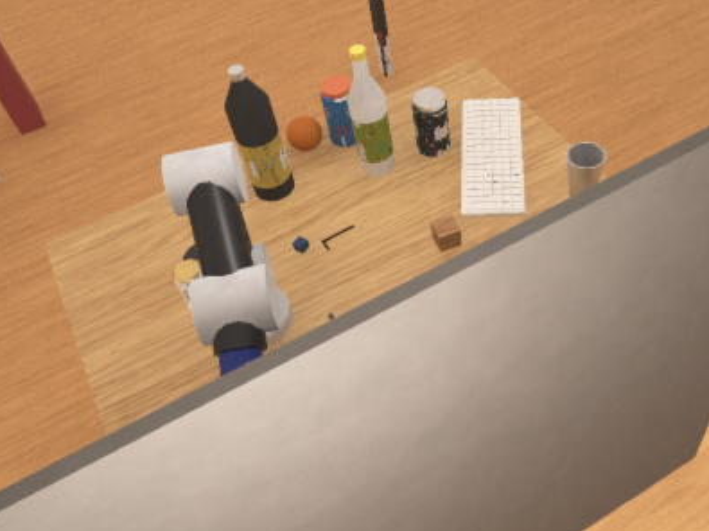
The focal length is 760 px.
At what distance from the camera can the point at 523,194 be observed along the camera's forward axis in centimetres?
152.3

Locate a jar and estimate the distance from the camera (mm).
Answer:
(338, 110), 1623 mm

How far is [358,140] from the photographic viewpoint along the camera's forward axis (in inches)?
62.18

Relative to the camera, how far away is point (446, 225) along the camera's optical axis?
1.463 m

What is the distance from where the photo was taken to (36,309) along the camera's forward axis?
238.4 cm

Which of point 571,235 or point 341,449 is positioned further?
point 341,449

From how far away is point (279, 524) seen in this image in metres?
0.963

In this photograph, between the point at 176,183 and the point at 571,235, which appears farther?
the point at 176,183

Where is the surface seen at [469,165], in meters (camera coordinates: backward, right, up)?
(-1.593, 0.244, 0.213)

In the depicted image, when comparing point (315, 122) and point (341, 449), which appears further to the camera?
point (315, 122)

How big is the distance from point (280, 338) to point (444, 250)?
355 mm

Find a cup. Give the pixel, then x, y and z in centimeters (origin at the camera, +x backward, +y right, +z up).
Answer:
(584, 158), at (-148.4, 46.0, 21.5)

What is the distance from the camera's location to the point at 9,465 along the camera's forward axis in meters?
2.062

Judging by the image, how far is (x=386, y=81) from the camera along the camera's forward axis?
2.828m

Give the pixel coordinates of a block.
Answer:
(446, 234)

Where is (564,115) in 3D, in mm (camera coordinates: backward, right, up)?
(-2568, 727, 521)

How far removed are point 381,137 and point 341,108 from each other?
4.89 inches

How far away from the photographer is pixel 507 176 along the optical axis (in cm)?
155.7

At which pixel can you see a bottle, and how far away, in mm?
[257, 137], 1501 mm

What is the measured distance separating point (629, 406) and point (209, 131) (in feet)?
6.374

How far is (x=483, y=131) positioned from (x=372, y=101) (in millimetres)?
299
